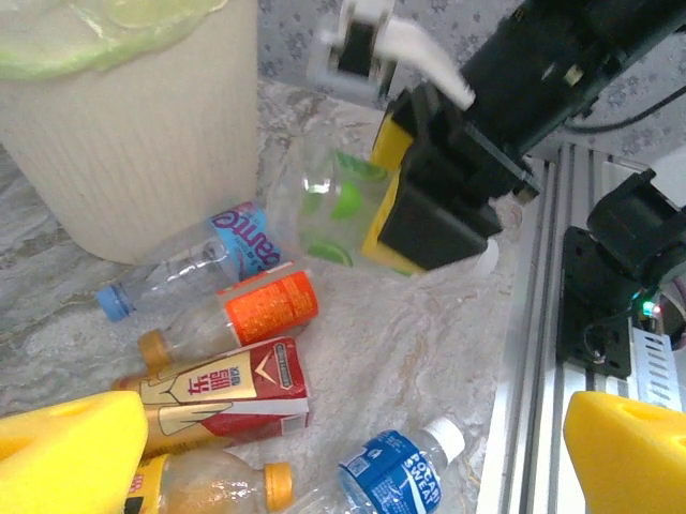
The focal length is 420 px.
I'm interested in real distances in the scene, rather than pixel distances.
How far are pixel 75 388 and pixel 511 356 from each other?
399 mm

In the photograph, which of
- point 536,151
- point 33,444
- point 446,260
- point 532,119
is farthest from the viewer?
point 536,151

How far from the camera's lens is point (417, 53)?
0.183m

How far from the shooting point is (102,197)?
0.356 m

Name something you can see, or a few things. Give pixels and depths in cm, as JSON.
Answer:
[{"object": "red-labelled bottle", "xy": [230, 390], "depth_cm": 29.8}, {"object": "orange-labelled bottle", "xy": [262, 312], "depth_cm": 35.4}, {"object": "green-labelled bottle", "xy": [332, 203], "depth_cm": 22.7}, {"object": "blue-labelled bottle", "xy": [391, 482], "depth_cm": 27.1}, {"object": "pale-blue-labelled bottle", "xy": [241, 241], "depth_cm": 39.0}]

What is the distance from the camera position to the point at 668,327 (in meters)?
0.459

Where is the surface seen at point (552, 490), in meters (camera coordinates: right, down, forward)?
(0.167, 0.190, 0.339)

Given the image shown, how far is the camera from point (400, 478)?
0.274 metres

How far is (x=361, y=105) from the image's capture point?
731mm

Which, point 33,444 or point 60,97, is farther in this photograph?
point 60,97

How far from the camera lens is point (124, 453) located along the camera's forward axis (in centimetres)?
8.7

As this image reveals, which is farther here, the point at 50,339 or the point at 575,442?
the point at 50,339

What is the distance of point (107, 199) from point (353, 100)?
0.487 meters

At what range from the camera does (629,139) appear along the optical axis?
2.112 ft

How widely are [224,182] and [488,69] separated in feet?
0.930

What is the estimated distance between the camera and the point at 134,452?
0.091 m

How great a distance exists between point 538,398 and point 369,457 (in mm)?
196

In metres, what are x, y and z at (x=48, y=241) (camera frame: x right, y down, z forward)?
(-0.323, -0.017, 0.448)
